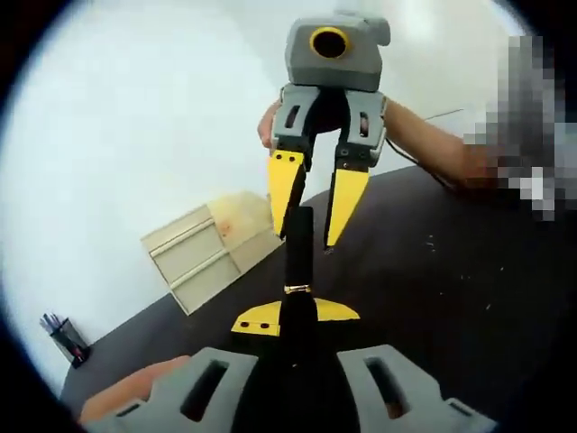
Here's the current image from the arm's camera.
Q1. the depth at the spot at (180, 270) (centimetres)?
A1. 26.3 centimetres

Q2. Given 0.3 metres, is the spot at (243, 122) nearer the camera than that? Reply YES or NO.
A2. NO

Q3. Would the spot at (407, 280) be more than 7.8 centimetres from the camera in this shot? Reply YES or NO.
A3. YES

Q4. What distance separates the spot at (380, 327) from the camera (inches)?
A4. 4.8 inches

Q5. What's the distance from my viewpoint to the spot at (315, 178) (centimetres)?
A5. 87.2 centimetres

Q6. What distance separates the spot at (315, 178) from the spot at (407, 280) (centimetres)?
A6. 75.6 centimetres

